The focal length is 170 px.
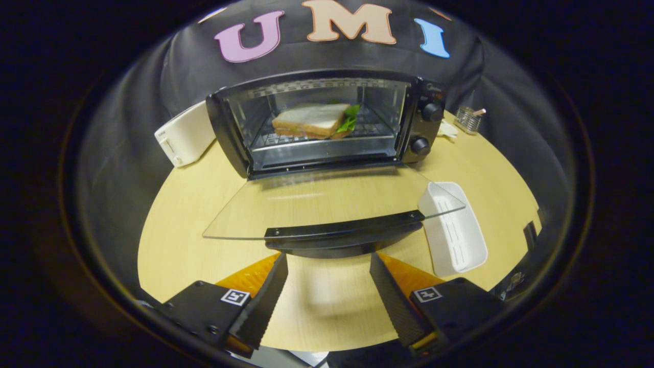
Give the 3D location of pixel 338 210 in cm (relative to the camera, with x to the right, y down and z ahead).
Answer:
(1.1, 3.4, 24.4)

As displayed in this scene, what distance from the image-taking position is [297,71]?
0.140 metres

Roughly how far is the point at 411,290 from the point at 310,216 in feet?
0.602

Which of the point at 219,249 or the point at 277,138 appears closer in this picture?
the point at 219,249

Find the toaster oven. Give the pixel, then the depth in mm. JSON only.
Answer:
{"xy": [327, 122], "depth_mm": 229}

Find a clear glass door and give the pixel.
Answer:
[306,204]

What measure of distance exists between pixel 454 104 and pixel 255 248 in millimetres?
1046

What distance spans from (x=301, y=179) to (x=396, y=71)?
0.834 ft

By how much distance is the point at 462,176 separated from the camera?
284 mm

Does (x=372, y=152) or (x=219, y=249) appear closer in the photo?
(x=219, y=249)

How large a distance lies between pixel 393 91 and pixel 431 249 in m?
0.275

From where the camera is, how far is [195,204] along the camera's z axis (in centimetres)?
26.7

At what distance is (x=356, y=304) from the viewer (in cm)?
14.0

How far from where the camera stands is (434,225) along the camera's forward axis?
18.6 centimetres

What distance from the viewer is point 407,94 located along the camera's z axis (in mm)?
183

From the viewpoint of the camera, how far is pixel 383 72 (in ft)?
0.494

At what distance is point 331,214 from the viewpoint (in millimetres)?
240

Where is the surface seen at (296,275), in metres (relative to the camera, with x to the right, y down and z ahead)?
(-0.040, 0.115, 0.173)

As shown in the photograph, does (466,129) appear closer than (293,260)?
No

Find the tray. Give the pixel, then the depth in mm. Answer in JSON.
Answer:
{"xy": [454, 230], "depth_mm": 192}
